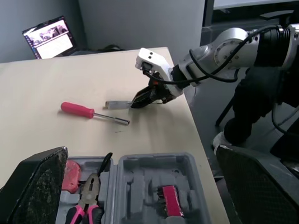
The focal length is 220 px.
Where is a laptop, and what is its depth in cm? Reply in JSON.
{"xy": [52, 37], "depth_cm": 103.4}
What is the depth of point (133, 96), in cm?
52.3
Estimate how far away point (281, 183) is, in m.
0.063
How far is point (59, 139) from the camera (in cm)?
44.0
